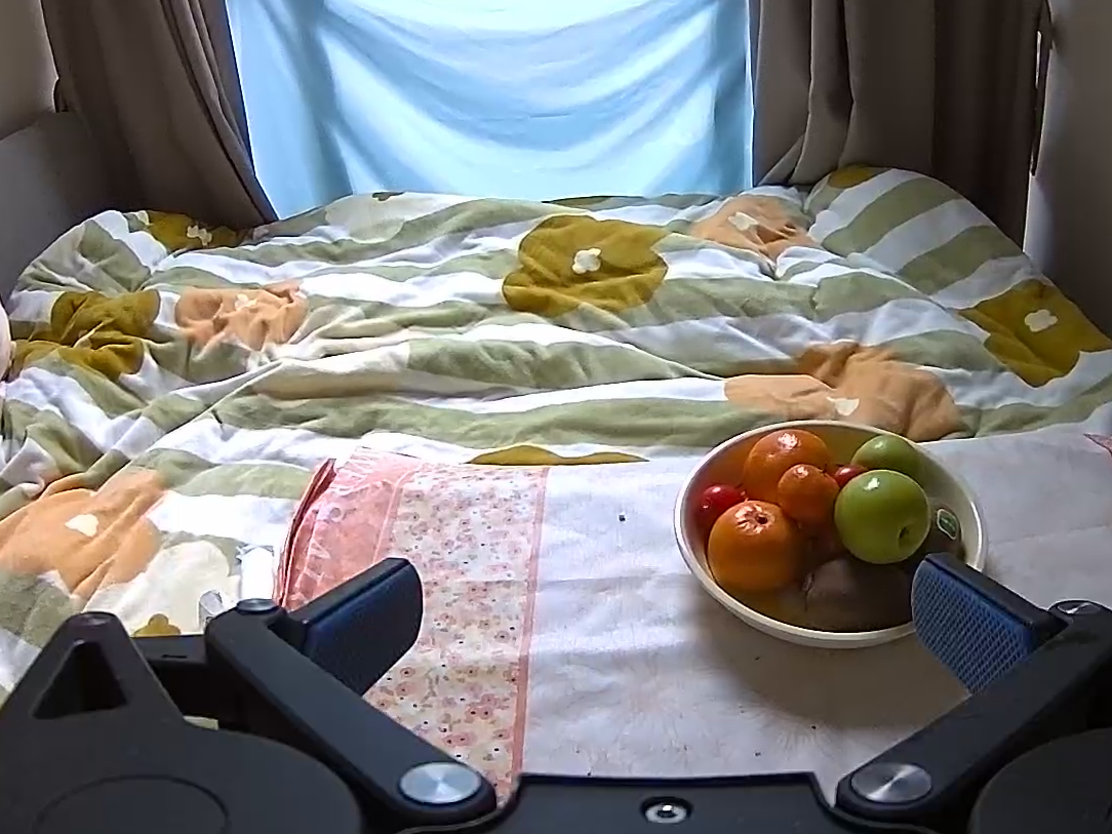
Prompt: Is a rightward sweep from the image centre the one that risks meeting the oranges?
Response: yes

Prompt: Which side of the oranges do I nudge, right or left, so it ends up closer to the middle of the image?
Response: right

